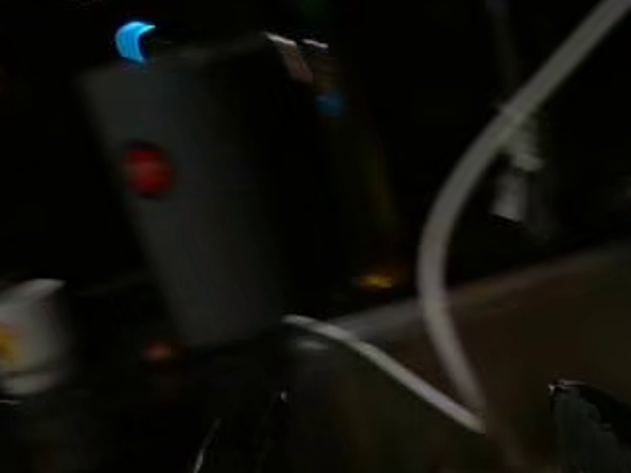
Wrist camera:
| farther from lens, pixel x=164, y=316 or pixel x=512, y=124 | pixel x=164, y=316 |
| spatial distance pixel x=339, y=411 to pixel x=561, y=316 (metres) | 0.210 |
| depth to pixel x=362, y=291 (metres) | 0.726 |
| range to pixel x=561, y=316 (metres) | 0.674 |
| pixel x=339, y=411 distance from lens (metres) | 0.642 |
